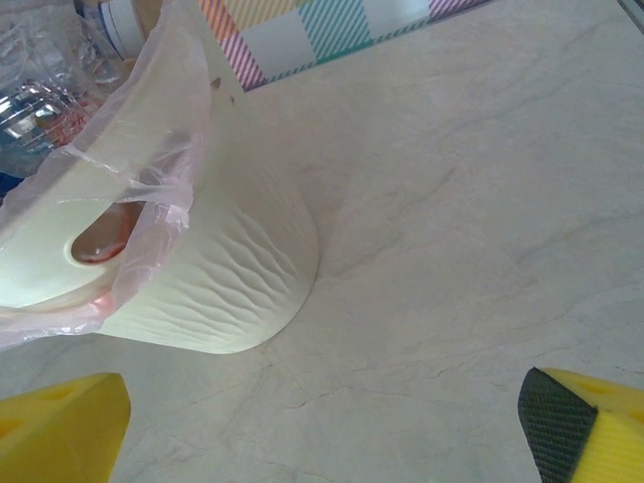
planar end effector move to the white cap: 11.8 centimetres to the left; 8.4 centimetres up
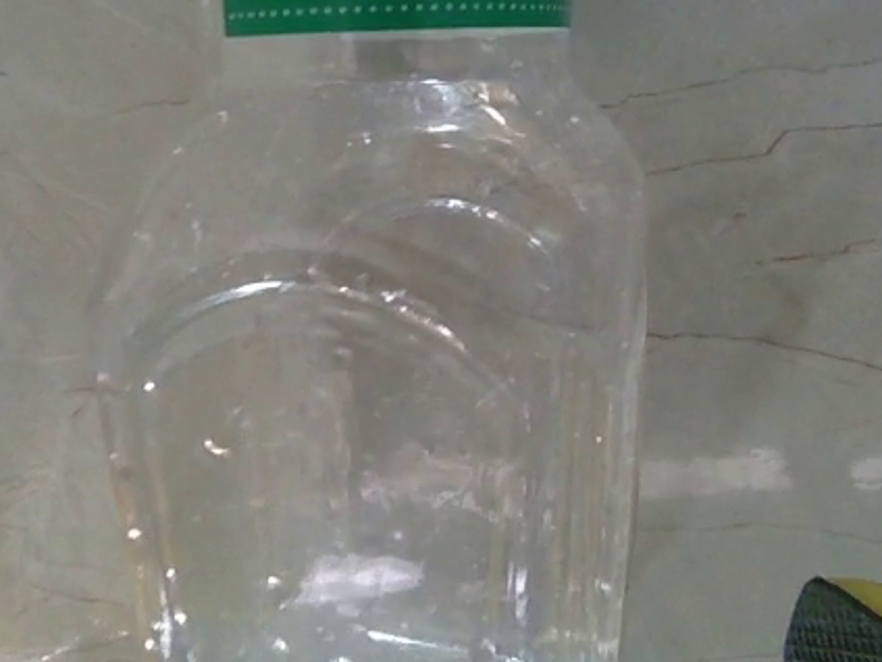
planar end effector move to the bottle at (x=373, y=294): 0.1 centimetres to the left; 1.9 centimetres up
